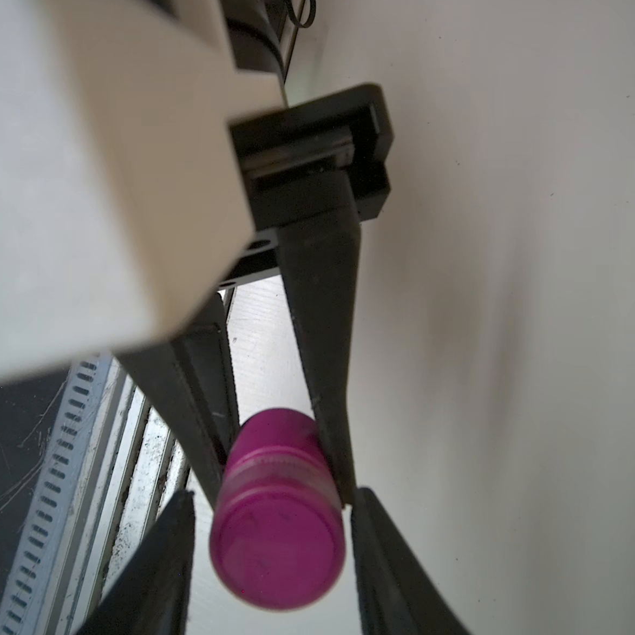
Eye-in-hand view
### Going from the top of the image toward the bottom, which do you get to later: the jar or the lid? Answer in JSON.
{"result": "the lid"}

### If the photo were a map with north at the top, would the lid be south of the jar? Answer in JSON.
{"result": "yes"}

